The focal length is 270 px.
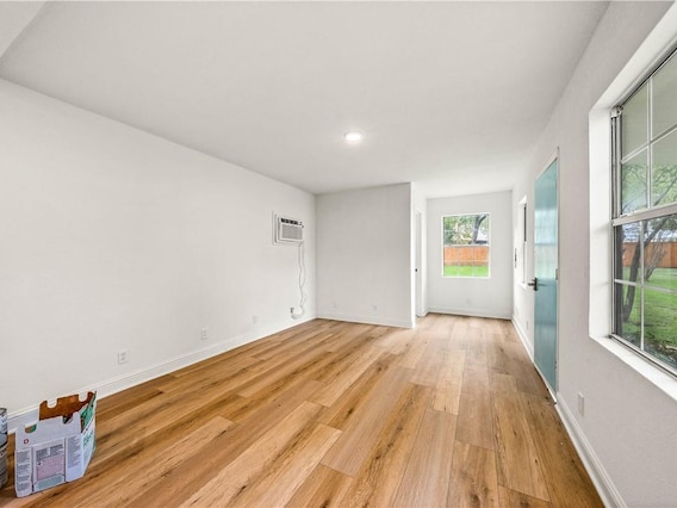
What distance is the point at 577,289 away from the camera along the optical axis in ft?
5.57

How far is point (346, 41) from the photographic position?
5.00 feet

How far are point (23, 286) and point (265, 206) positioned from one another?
2606mm

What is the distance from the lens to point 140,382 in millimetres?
2561

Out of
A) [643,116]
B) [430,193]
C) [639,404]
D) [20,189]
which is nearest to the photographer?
[639,404]

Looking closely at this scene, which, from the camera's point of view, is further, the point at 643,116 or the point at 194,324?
the point at 194,324

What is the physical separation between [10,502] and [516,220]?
5.87 metres

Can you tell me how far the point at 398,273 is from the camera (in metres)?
4.57

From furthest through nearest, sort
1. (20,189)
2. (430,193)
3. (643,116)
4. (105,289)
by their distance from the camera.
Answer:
1. (430,193)
2. (105,289)
3. (20,189)
4. (643,116)

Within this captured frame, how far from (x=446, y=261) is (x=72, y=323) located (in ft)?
18.6

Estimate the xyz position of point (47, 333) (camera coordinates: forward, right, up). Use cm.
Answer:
(206, -220, -60)

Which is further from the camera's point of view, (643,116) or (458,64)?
(458,64)

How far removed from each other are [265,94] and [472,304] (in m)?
5.16

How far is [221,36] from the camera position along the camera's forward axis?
1.51 m

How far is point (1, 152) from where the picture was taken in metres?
1.88

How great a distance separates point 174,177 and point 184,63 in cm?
146

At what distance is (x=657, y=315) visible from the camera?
3.83 feet

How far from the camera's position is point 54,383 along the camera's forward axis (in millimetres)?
2083

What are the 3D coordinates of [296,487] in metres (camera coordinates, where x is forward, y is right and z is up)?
(1.42, -0.22, -1.23)

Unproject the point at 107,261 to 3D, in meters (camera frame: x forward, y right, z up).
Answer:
(2.38, -2.02, -0.07)

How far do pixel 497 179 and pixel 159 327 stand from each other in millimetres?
5031

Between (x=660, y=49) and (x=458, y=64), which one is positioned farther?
(x=458, y=64)

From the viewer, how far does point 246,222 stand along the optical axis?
3771 millimetres
